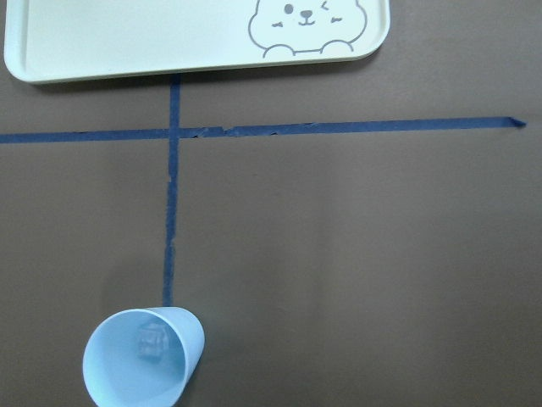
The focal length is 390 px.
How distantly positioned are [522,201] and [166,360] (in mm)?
343

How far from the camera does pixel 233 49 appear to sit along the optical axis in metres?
0.381

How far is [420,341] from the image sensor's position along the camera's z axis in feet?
1.106

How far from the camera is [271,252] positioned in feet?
1.174

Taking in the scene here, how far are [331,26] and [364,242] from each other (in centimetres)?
20.7

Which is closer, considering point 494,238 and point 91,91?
point 494,238

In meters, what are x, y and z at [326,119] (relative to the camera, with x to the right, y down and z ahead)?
(0.051, -0.077, 0.366)

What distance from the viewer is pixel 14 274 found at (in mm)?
380

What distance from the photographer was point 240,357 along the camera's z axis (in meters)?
0.350

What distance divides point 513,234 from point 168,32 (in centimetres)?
37.4

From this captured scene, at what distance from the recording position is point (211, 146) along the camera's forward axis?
14.75 inches

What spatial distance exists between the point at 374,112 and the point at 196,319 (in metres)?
0.250

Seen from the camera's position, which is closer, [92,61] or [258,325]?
[258,325]

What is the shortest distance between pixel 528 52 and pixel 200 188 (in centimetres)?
32.6

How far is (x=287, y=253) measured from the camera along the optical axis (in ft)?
1.169

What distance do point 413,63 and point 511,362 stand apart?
27.6 centimetres

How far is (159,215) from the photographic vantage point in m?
0.372

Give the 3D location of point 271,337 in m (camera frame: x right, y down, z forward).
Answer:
(-0.001, 0.121, 0.349)

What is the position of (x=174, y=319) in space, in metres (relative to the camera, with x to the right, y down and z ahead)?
(-0.076, 0.091, 0.305)

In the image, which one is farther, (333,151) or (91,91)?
(91,91)

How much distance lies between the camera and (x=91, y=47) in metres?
0.397
